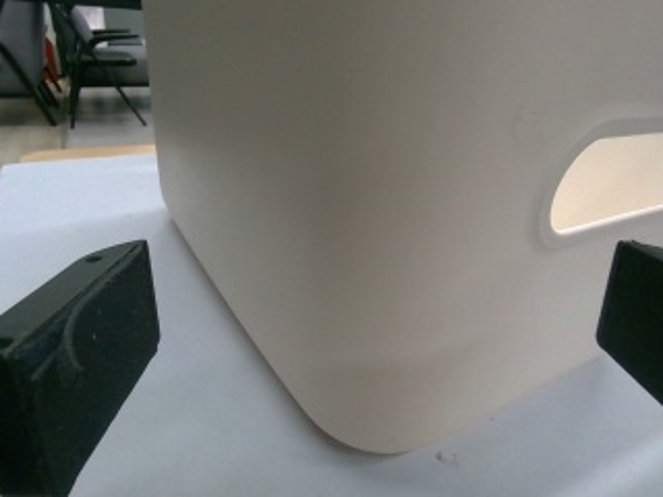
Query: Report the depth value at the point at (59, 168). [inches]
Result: Roughly 15.6 in.
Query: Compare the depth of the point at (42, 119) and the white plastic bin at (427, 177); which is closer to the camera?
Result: The white plastic bin at (427, 177).
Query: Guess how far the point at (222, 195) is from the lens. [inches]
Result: Roughly 7.7 in.
